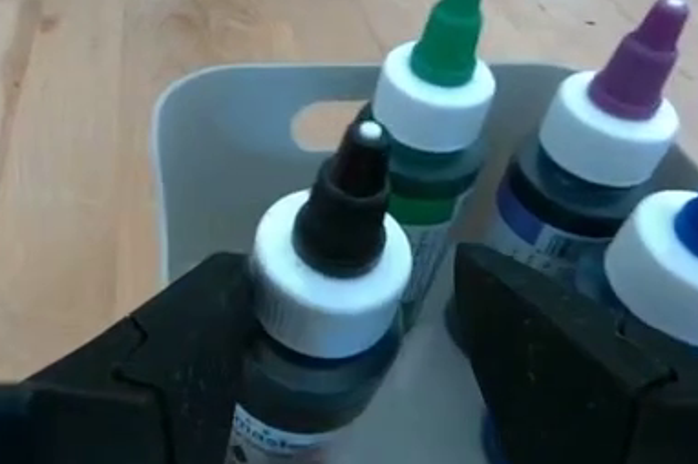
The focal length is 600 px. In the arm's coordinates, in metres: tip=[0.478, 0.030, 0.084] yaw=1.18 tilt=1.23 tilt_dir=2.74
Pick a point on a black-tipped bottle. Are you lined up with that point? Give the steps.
Black-tipped bottle: at (326, 291)
Spot straight below the gripper: (355, 264)
Offset right in the image ≈ -0.006 m
Offset up in the image ≈ -0.014 m
Image right, in the arm's axes = (cos(yaw), sin(yaw)) = (cos(1.18), sin(1.18)) = (0.381, 0.925)
Image up, in the arm's axes = (-sin(yaw), cos(yaw)) = (-0.925, 0.381)
Move = offset right × image right + offset up × image up = -0.006 × (0.381, 0.925) + (-0.014) × (-0.925, 0.381) = (0.011, -0.011) m
New position = tip + move = (0.478, 0.030) + (0.011, -0.011) = (0.489, 0.019) m
Distance to move = √(0.011² + (-0.011)²) = 0.016 m
Lined up (within 0.02 m)? 0.016 < 0.02, so yes
